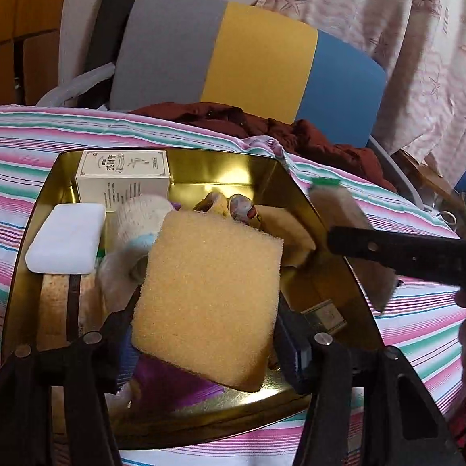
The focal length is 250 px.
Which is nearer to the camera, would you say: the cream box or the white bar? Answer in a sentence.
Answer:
That's the white bar.
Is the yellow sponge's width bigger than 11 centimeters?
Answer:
no
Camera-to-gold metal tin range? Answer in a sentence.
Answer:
I'd say 28.4 centimeters.
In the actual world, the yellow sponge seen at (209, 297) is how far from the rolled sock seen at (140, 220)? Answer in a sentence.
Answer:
The distance is about 9.9 centimeters.
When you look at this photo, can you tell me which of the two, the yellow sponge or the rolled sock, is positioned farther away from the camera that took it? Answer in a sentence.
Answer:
The more distant is the rolled sock.
